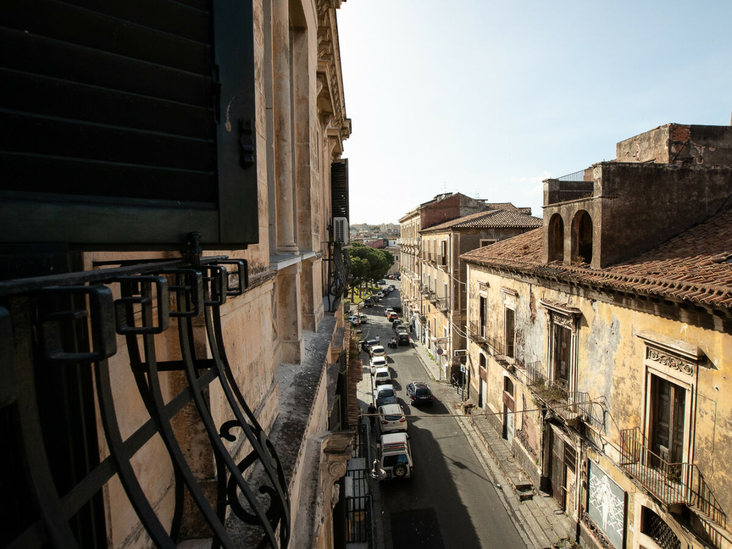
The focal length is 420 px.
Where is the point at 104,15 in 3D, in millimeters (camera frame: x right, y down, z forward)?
(-767, -759, 1228)

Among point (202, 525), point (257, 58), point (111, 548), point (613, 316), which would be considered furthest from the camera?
point (613, 316)

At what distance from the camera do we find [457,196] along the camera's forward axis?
31625mm

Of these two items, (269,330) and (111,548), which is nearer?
(111,548)

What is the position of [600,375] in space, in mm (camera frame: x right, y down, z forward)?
(5880, 2531, 10492)

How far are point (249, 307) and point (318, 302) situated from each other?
5469mm

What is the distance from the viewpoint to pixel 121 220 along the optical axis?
122cm

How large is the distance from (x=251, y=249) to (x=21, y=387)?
6.97 feet

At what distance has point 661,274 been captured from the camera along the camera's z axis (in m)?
8.53

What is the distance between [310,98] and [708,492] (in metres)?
9.74

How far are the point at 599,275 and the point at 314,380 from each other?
27.5 ft

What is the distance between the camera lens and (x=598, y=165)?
35.3ft

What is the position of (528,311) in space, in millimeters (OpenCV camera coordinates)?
(5520, 1253, 14211)

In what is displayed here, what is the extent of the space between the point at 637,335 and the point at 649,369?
732 mm

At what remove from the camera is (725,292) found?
665cm

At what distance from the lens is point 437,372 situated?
27484mm

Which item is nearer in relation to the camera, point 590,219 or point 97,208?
point 97,208

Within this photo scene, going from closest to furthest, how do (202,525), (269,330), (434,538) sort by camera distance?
(202,525) < (269,330) < (434,538)

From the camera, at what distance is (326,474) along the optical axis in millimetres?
5004

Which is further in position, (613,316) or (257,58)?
(613,316)

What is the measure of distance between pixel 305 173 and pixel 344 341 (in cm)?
510

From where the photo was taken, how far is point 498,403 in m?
17.6

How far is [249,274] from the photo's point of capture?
112 inches
